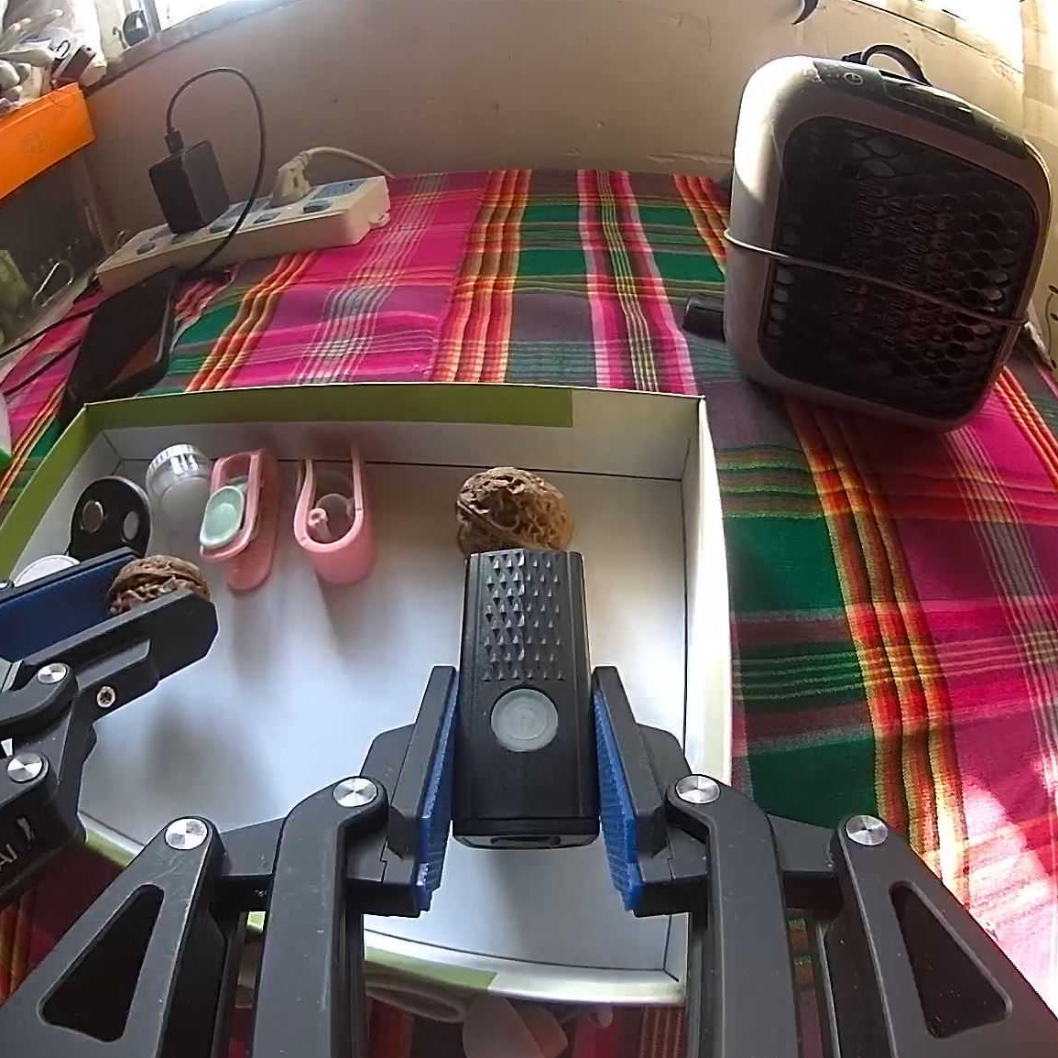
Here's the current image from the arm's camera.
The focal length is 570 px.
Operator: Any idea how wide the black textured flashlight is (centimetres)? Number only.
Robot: 2.7
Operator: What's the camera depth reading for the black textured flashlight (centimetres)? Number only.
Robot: 11.2
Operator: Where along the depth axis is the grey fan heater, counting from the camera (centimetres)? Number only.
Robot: 13.4
